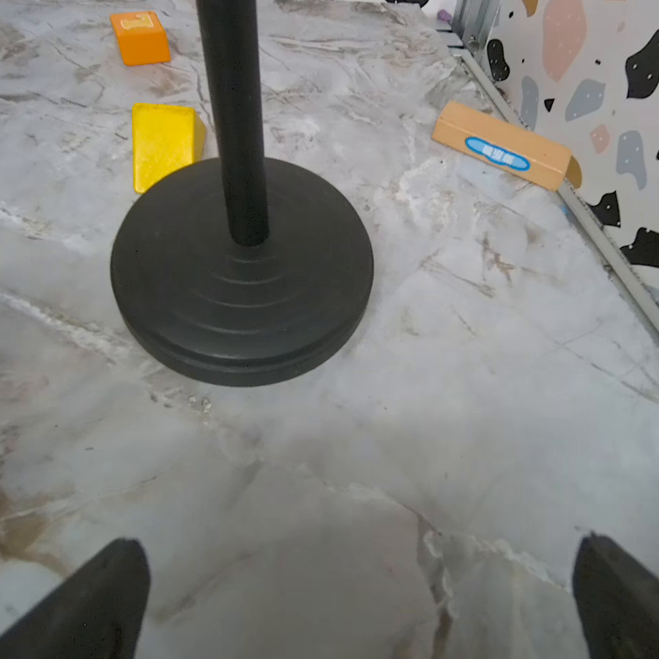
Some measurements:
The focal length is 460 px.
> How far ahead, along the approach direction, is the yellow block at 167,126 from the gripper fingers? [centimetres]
Looks like 18 cm.
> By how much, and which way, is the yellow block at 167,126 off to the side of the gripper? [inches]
It's 4 in left.
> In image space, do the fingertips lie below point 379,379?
Yes.
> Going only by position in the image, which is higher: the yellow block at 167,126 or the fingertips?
The yellow block at 167,126 is higher in the image.
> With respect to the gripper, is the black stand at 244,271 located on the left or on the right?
Left, judging by the image.
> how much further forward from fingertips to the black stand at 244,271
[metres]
Around 0.11 m to go.
